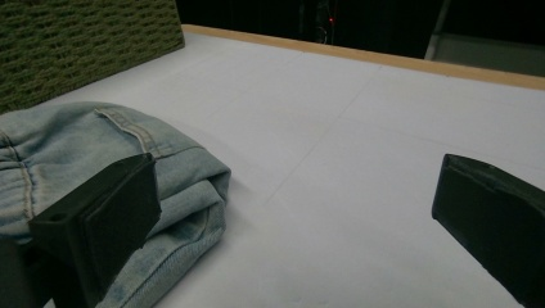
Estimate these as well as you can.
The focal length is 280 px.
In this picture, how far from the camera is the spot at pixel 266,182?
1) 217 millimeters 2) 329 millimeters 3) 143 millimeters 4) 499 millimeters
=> 1
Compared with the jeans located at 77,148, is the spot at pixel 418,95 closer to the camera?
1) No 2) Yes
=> 1
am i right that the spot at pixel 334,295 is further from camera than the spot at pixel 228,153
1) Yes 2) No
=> 2
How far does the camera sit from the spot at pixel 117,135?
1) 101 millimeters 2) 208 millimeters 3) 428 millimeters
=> 2
